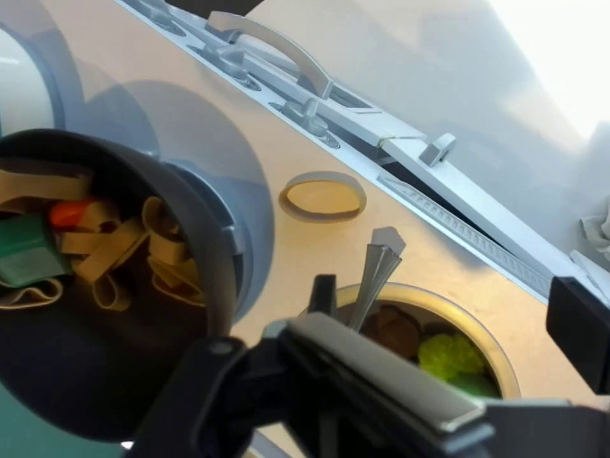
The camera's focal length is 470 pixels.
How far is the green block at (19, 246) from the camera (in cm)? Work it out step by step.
Real size ~ 4.1 cm
Opposite edges: (11, 218), (32, 284)
Size in pixels = sqrt((32 - 11)**2 + (284 - 218)**2) = 69 px
Depth = focal length * real size / size in pixels = 470 * 4.1 / 69 = 27.9 cm
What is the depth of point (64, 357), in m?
0.292
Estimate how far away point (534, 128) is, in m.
0.662
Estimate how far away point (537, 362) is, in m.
0.277
